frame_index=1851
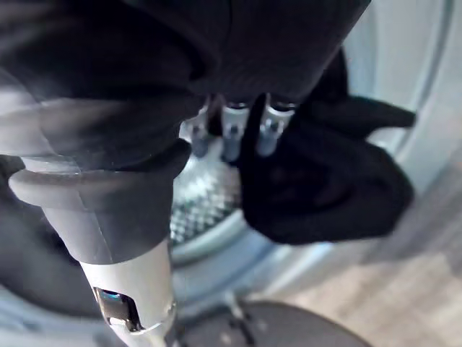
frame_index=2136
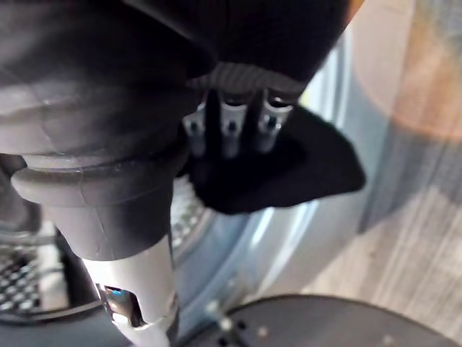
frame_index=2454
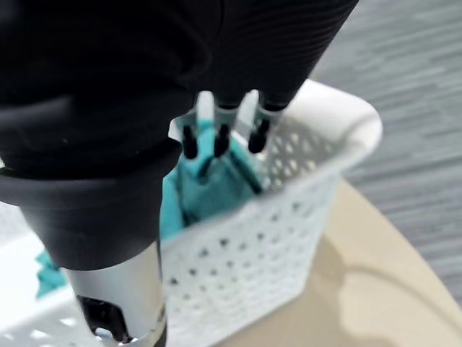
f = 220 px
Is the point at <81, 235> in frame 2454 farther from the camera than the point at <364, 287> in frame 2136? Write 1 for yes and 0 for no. 0
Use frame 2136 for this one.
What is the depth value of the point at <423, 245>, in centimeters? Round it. 42
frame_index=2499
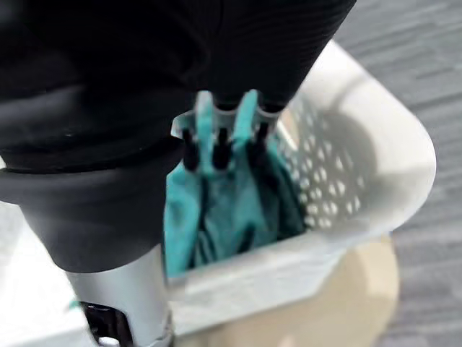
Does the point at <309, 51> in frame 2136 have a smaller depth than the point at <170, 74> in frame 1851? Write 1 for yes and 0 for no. 0
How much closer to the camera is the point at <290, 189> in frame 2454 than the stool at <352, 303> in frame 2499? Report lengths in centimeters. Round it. 9
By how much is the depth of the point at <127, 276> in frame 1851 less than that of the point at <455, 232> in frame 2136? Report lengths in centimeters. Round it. 30
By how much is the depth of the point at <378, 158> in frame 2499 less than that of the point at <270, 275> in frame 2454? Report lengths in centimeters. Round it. 2
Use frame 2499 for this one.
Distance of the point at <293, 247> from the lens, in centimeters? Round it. 10
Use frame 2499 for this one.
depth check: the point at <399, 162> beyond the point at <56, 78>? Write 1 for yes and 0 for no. 1
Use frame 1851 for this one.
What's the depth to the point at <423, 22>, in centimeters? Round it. 15
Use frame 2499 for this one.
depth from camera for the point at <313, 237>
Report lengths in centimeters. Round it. 10
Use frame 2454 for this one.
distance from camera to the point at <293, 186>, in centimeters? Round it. 10
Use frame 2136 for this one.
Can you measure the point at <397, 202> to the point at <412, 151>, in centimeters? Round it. 11
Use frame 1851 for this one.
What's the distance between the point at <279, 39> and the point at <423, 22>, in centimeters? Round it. 16
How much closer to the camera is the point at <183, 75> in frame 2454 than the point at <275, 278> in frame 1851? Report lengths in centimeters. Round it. 26
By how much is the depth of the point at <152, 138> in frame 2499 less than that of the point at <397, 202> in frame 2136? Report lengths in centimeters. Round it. 37
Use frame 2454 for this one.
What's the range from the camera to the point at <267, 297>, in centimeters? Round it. 16
